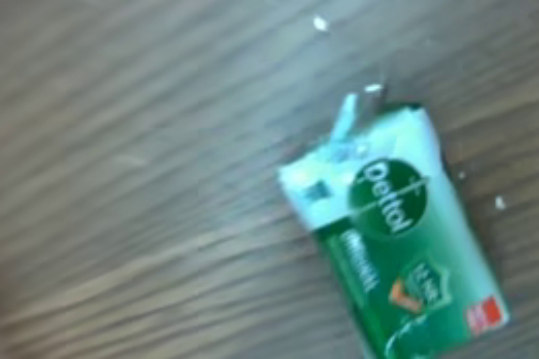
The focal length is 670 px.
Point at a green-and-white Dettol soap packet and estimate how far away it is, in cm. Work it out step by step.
Position in the image: (368, 190)
Edges: (341, 122), (448, 348)
Size in the image = sqrt((448 - 341)^2 + (348 - 122)^2) = 250 px
Real size: about 9.1 cm
Depth = focal length * real size / size in the image = 670 * 9.1 / 250 = 24.4 cm
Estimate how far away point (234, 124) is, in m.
0.261
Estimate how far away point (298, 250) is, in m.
0.270
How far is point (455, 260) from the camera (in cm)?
23.9
